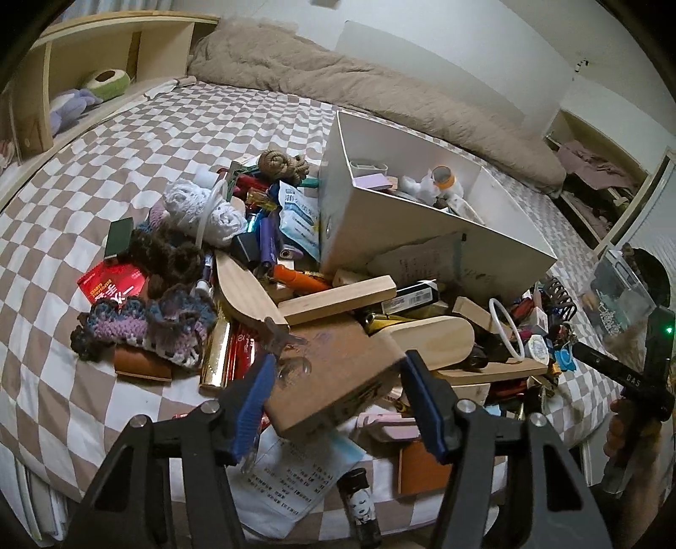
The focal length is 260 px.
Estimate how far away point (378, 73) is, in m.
0.809
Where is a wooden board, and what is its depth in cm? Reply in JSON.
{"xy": [247, 302], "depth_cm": 19.0}
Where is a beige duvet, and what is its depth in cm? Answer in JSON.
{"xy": [285, 71], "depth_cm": 69.3}
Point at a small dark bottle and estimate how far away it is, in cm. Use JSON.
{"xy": [353, 485], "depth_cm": 14.3}
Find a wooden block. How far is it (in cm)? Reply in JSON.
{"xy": [374, 290], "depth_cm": 20.7}
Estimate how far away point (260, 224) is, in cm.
25.1
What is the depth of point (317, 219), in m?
0.301
